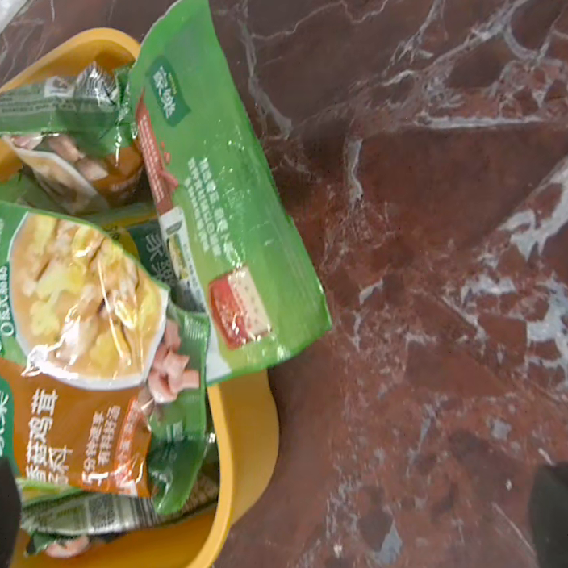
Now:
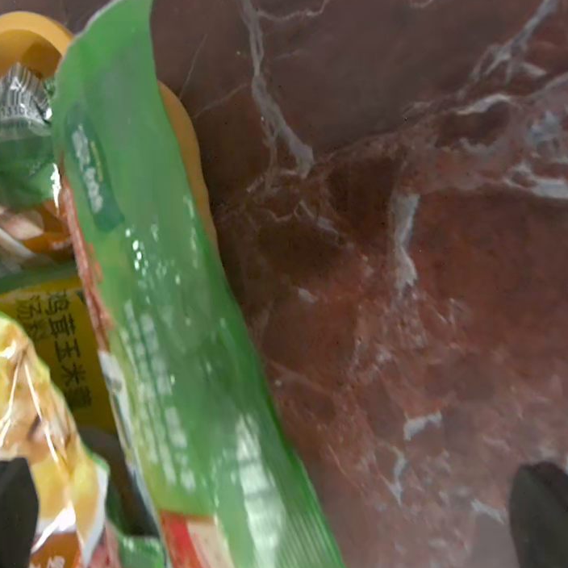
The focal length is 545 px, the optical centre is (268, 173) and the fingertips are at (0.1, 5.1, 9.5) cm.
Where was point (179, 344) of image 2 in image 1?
[225, 167]
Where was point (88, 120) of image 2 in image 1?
[166, 62]
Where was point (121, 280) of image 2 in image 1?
[186, 149]
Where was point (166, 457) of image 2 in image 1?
[214, 242]
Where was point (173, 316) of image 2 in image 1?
[221, 153]
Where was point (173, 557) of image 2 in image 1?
[215, 313]
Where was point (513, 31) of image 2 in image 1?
[413, 32]
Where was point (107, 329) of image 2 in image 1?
[172, 190]
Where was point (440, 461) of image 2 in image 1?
[384, 312]
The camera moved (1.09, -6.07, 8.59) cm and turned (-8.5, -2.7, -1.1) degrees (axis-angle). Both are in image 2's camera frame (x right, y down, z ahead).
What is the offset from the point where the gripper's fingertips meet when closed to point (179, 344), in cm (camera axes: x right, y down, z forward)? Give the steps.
Same point in image 1: (225, 167)
Lens distortion: small
Without the rotation = (225, 167) rotated by (8.5, 2.7, 1.1) degrees = (251, 85)
Parallax in y = 85 - 344 = -259 px
Pixels from centre = 85 - 173 = -88 px
Depth = (focal length * move down - pixels from centre * move ahead) / parallax = (545 * (-6.07) - (-88) * 8.59) / (-259) = (-3308.15 - (-755.92)) / (-259) = -2552.23 / (-259) = 9.9 cm
Right of the camera ≈ -1.6 cm
Down from the camera ≈ 2.9 cm
From the fingertips = (right, down, depth) - fingertips = (-1.6, 2.9, 9.9) - (0.1, 5.1, 9.5) = (-1.7, -2.2, 0.4) cm
Between the fingers? maybe
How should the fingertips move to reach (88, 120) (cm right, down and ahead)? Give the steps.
Same point in image 1: (166, 62)
Lens distortion: small
Without the rotation = (166, 62) rotated by (8.5, 2.7, 1.1) degrees = (192, -26)
Parallax in y = -26 - 120 = -146 px
Pixels from centre = -26 - 173 = -199 px
Depth = (focal length * move down - pixels from centre * move ahead) / parallax = (545 * (-6.07) - (-199) * 8.59) / (-146) = (-3308.15 - (-1709.41)) / (-146) = -1598.74 / (-146) = 11.0 cm
Right of the camera = (x - centre x) * depth / focal length = (88 - 268) * 11.0 / 545 = -3.6 cm
Down from the camera = (y - centre y) * depth / focal length = (120 - 173) * 11.0 / 545 = -1.1 cm
From the fingertips = (right, down, depth) - fingertips = (-3.6, -1.1, 11.0) - (0.1, 5.1, 9.5) = (-3.7, -6.2, 1.5) cm
Between the fingers? no
